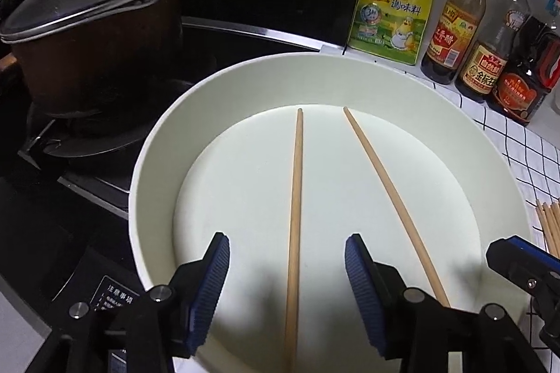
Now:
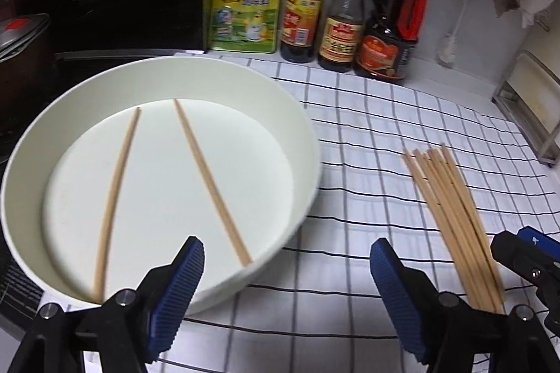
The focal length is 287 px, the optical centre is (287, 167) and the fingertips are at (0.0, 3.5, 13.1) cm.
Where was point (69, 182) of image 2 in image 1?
[215, 186]
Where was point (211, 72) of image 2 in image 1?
[397, 88]
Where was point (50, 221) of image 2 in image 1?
[185, 231]
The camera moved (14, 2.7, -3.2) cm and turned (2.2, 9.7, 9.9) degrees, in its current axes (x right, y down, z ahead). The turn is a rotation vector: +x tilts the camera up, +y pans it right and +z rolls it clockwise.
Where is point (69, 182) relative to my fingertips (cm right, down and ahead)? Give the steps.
Same point in image 1: (215, 186)
Lens distortion: too large to triangulate
Depth ≈ 23.2 cm
Right of the camera ≈ -22.4 cm
Down from the camera ≈ 1.5 cm
From the fingertips = (right, down, depth) - fingertips = (-22.4, 1.5, 23.2) - (0.0, 3.5, 13.1) = (-22.4, -2.0, 10.1) cm
Between the fingers? no
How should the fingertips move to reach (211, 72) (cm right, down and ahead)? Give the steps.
Same point in image 1: (397, 88)
Lens distortion: too large to triangulate
Depth ≈ 31.8 cm
Right of the camera ≈ -9.1 cm
Down from the camera ≈ -11.3 cm
From the fingertips = (right, down, depth) - fingertips = (-9.1, -11.3, 31.8) - (0.0, 3.5, 13.1) = (-9.1, -14.8, 18.7) cm
Between the fingers? no
